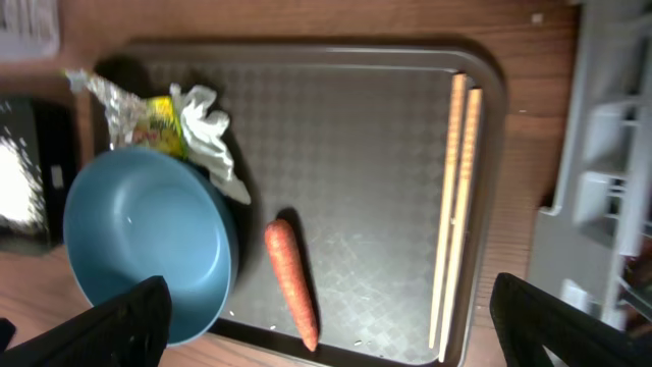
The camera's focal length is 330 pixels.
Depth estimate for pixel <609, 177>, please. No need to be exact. around 8 inches
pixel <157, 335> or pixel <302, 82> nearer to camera pixel <157, 335>
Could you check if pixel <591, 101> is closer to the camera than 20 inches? yep
